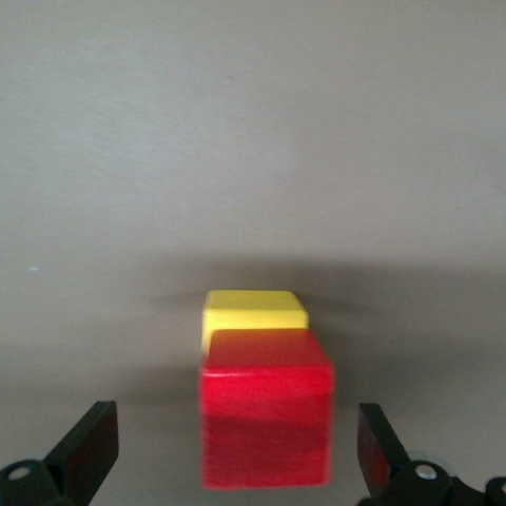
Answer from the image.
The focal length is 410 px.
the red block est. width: 1.9 inches
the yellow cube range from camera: 8.0 inches
